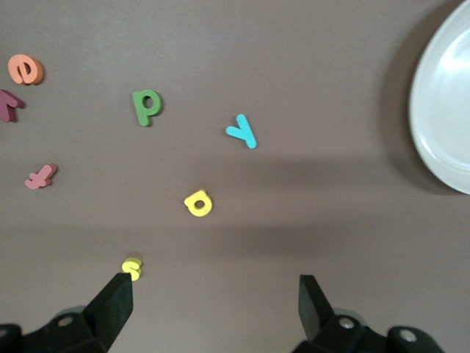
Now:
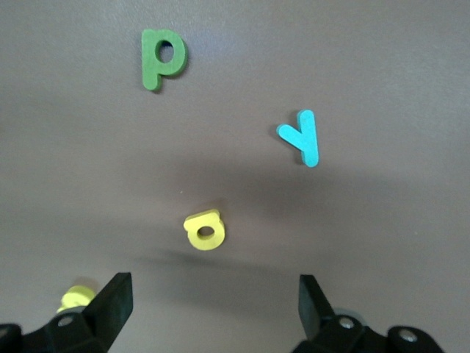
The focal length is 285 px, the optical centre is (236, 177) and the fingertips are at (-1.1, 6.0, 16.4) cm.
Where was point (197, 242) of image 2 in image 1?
[195, 212]
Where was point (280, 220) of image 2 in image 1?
[245, 187]
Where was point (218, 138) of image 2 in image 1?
[192, 144]
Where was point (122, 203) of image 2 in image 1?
[144, 198]
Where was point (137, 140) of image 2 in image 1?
[145, 157]
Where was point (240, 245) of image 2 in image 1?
[224, 209]
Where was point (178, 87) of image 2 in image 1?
[161, 120]
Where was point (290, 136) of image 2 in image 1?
[234, 132]
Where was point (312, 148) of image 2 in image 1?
[250, 136]
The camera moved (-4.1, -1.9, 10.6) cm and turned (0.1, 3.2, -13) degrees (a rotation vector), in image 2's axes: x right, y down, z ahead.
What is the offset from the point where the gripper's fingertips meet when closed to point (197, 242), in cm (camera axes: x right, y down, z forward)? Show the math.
Match in image 1: (195, 212)
Lens distortion: small
Without the rotation = (195, 212) rotated by (-0.1, -3.2, 13) degrees = (172, 201)
Disparity in y = 201 − 242 = -41 px
Pixels from centre = 201 − 177 = 24 px
Depth = (focal length × move down − pixels from centre × move ahead) / disparity = (285 × (-1.9) − 24 × 10.6) / (-41) = (-541.5 − 254.4) / (-41) = -795.9 / (-41) = 19.4 cm
Right of the camera = (x − centre x) × depth / focal length = (197 − 236) × 19.4 / 285 = -2.7 cm
Down from the camera = (y − centre y) × depth / focal length = (242 − 177) × 19.4 / 285 = 4.4 cm
Offset = (right, down, depth) − fingertips = (-2.7, 4.4, 19.4) − (-1.1, 6.0, 16.4) = (-1.6, -1.6, 3.0) cm
Between the fingers? no
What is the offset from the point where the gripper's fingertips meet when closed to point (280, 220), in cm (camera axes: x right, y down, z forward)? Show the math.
Match in image 1: (245, 187)
Lens distortion: small
Without the rotation = (245, 187) rotated by (-0.1, -3.2, 13) degrees = (227, 187)
Disparity in x = 227 − 280 = -53 px
Pixels from centre = 227 − 236 = -9 px
Depth = (focal length × move right − pixels from centre × move ahead) / disparity = (285 × (-4.1) − (-9) × 10.6) / (-53) = (-1168.5 − (-95.4)) / (-53) = -1073.1 / (-53) = 20.2 cm
Right of the camera = (x − centre x) × depth / focal length = (280 − 236) × 20.2 / 285 = 3.1 cm
Down from the camera = (y − centre y) × depth / focal length = (220 − 177) × 20.2 / 285 = 3.0 cm
Offset = (right, down, depth) − fingertips = (3.1, 3.0, 20.2) − (-1.1, 6.0, 16.4) = (4.2, -3.0, 3.8) cm
Between the fingers? no
